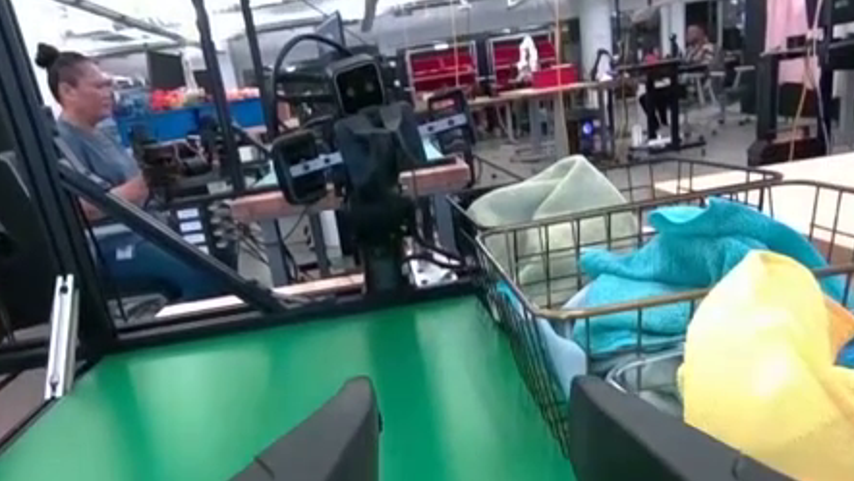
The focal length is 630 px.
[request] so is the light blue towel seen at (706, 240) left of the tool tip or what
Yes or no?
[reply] no
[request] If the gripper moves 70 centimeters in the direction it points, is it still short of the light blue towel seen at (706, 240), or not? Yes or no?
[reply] no
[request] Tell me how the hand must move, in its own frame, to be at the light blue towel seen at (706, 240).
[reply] right by 19.3 centimeters, down by 5.0 centimeters, forward by 32.9 centimeters
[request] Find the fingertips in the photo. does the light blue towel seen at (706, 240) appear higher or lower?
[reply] higher
